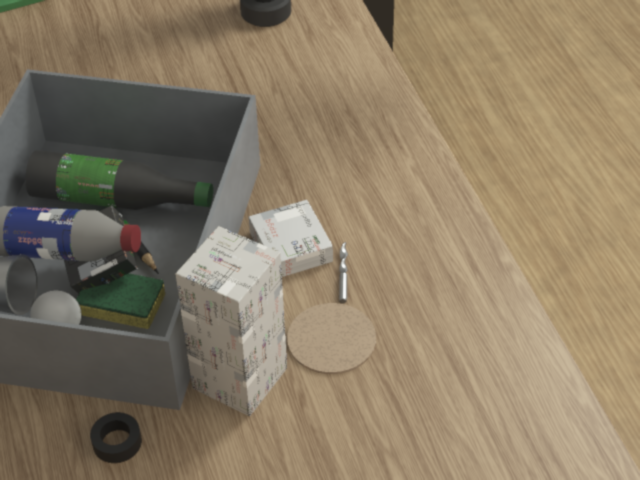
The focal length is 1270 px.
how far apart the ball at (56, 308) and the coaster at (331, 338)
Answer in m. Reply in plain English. That's roughly 0.31 m.
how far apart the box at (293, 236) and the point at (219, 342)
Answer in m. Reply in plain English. That's roughly 0.25 m.
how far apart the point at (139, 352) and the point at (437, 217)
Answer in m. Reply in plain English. That's roughly 0.45 m.
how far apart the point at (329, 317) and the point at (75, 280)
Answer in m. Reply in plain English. That's roughly 0.30 m.
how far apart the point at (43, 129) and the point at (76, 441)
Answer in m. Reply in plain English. That's roughly 0.50 m.
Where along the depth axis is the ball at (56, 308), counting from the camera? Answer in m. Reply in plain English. Approximately 1.44 m.
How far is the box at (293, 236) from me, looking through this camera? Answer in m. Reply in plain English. Roughly 1.54 m from the viewpoint.
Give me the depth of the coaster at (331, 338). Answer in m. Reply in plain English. 1.47 m.
